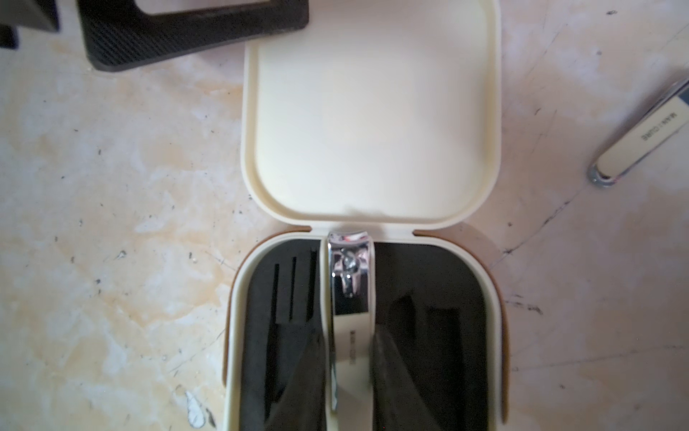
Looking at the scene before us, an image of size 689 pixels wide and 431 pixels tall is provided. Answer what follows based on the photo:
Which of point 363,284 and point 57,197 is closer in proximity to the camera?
point 363,284

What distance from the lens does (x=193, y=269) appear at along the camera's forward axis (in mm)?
120

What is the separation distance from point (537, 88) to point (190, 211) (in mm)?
179

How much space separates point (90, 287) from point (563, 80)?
0.827ft

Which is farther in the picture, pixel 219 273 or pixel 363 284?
pixel 219 273

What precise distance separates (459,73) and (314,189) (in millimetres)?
84

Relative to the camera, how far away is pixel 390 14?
0.376 ft

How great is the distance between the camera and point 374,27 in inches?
4.41

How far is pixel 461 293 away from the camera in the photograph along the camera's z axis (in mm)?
103

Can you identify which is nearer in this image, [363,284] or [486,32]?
[363,284]

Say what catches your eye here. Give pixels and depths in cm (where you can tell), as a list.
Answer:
- large clipper (350,298)
- black tray (447,279): 10.3 cm
- open cream case (235,336): 11.1 cm
- lid (372,111): 10.7 cm

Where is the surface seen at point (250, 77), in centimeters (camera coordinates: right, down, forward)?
(-4.4, -5.8, 11.2)

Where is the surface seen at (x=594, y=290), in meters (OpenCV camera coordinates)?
(0.108, 0.031, 0.104)

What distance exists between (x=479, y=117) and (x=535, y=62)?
40 mm

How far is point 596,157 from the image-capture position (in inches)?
4.31

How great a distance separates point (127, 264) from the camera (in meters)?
0.123

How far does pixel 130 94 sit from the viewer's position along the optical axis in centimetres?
13.3

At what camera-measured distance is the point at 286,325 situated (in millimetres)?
106
